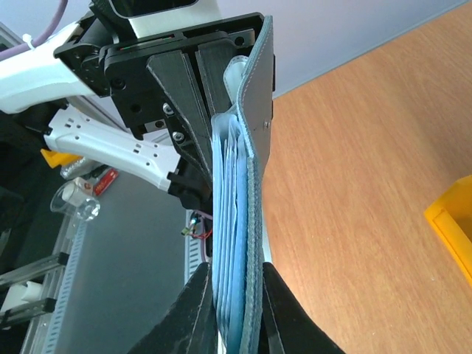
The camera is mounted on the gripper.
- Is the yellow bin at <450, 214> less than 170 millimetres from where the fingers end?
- no
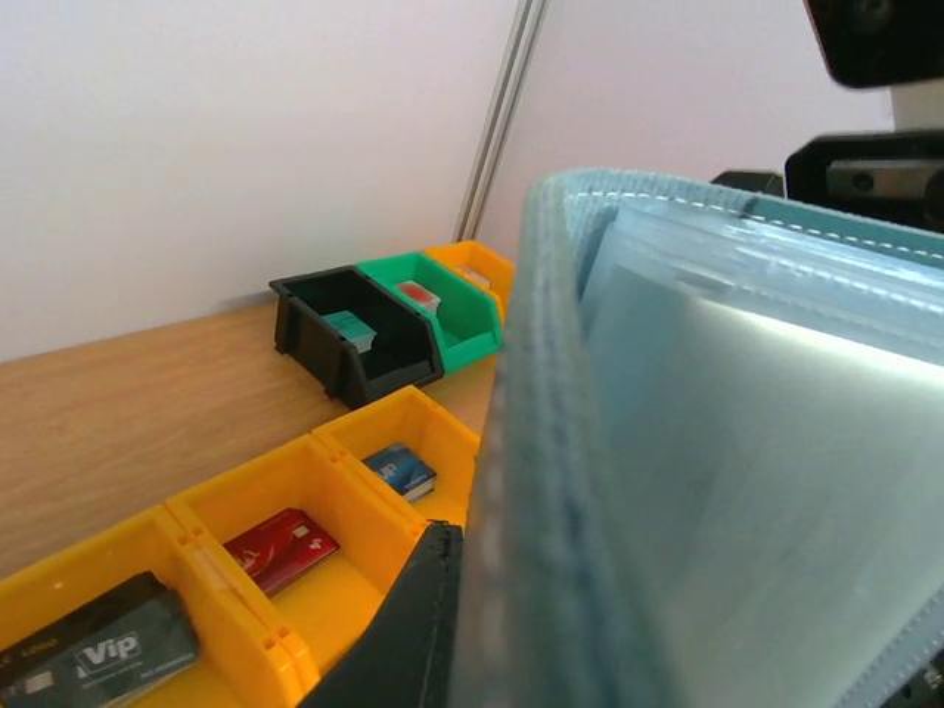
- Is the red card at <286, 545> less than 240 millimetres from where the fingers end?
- no
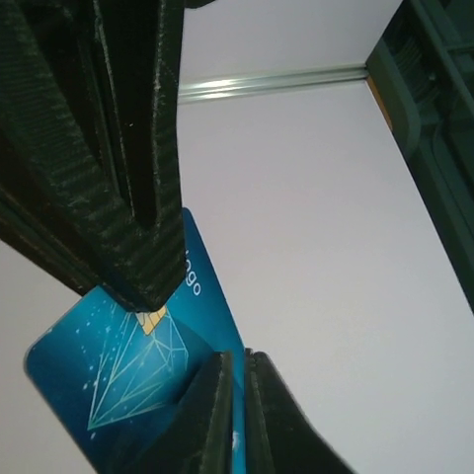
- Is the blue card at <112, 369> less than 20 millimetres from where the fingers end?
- no
